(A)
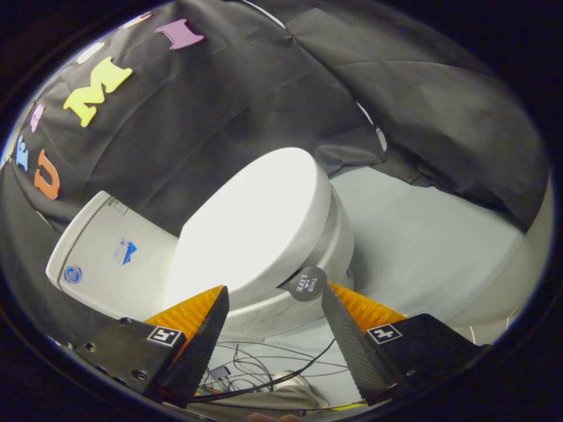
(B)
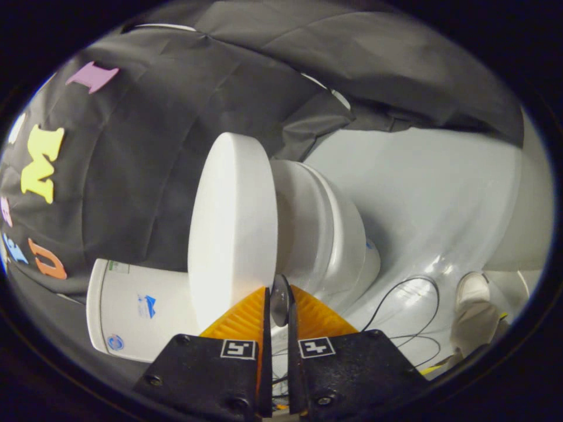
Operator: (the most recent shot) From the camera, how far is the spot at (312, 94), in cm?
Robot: Roughly 72.1 cm.
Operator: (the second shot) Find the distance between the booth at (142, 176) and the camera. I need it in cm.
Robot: Roughly 68.3 cm.
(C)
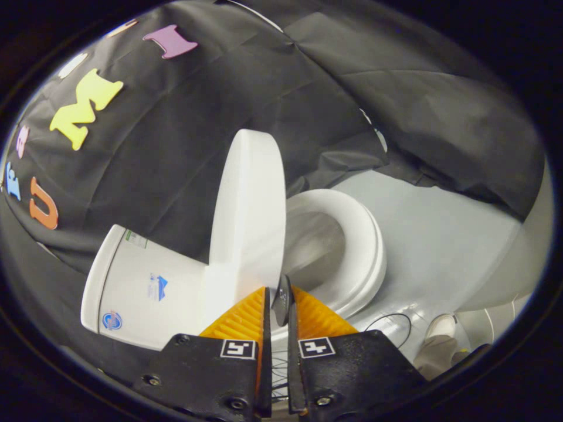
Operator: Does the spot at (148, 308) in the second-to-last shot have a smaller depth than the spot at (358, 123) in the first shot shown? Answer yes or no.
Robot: Yes.
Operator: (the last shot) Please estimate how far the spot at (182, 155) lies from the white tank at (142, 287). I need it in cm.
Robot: Roughly 67.5 cm.
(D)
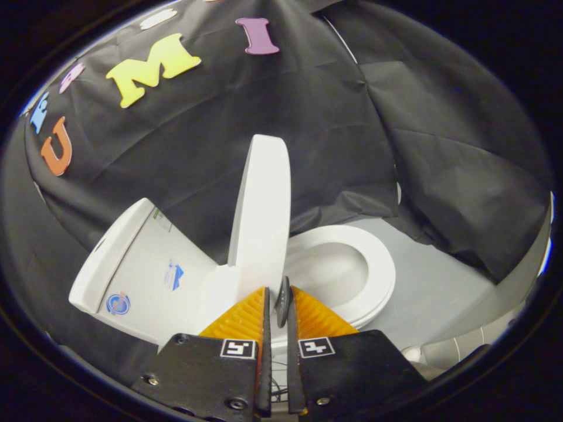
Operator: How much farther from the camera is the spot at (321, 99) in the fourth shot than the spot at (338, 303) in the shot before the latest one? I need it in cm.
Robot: 45.4 cm.
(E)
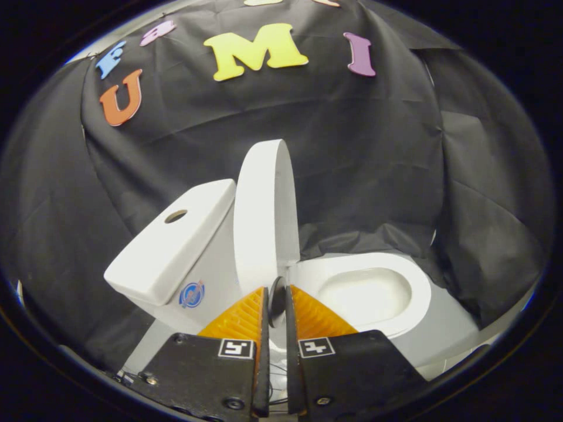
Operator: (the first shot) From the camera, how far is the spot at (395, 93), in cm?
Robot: Roughly 37.4 cm.
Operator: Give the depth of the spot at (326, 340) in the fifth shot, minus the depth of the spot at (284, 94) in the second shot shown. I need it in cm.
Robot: -63.8 cm.
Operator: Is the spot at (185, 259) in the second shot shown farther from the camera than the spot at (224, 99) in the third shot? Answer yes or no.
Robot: Yes.
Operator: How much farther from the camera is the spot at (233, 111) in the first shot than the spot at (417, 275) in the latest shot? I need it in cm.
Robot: 37.0 cm.
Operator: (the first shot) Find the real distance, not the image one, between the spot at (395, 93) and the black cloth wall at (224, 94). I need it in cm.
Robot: Roughly 71.8 cm.
